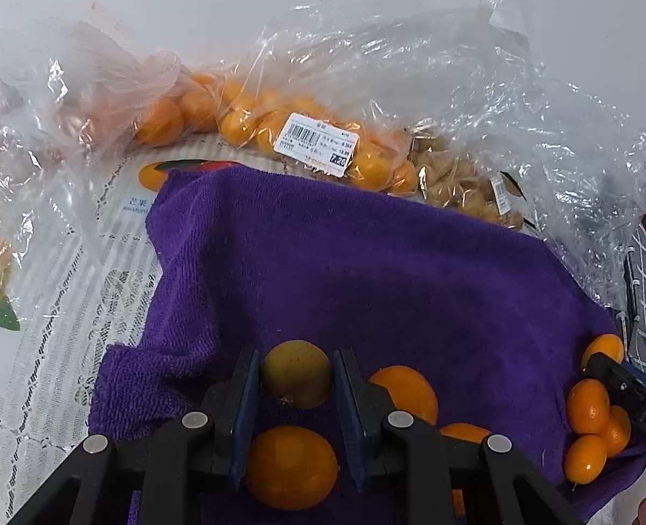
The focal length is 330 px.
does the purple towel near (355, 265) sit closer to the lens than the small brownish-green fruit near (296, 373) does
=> no
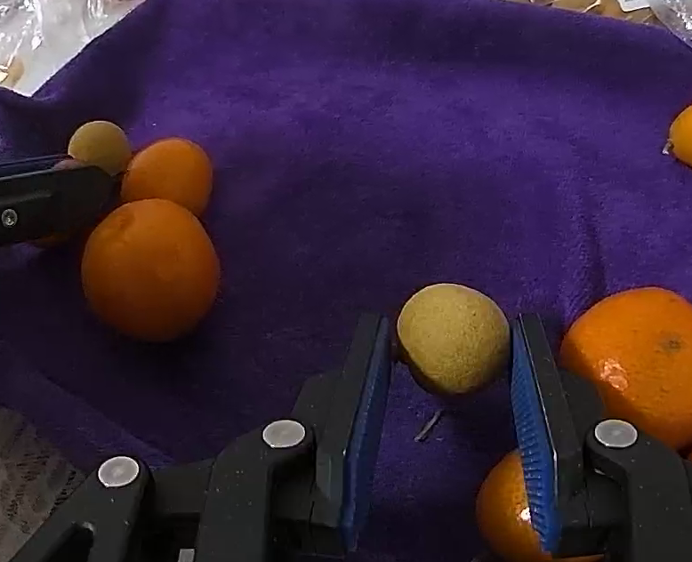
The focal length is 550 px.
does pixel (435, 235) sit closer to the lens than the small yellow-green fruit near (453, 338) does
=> no
